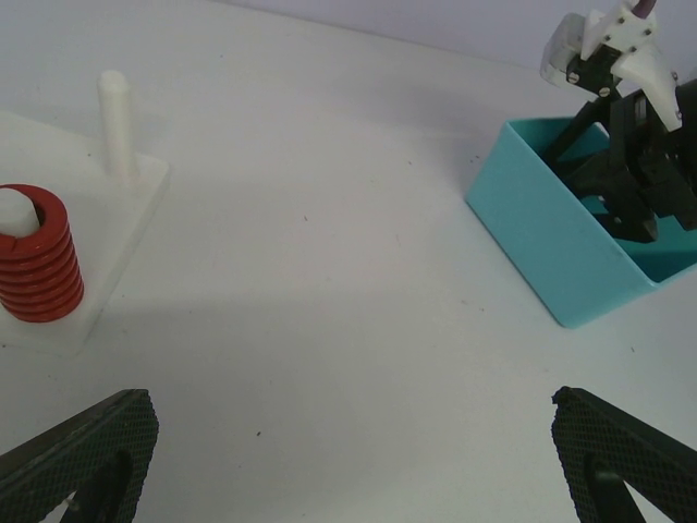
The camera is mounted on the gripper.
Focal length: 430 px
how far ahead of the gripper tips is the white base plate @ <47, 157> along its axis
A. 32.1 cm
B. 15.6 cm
B. 15.6 cm

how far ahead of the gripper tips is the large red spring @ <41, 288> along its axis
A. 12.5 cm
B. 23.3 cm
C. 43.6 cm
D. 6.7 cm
D. 6.7 cm

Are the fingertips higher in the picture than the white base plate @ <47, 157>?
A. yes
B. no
B. no

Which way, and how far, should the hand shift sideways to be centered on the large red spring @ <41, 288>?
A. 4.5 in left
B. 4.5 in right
A. 4.5 in left

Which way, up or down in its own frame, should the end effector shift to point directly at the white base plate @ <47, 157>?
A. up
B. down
A. up

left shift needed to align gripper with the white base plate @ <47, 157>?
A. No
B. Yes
B. Yes

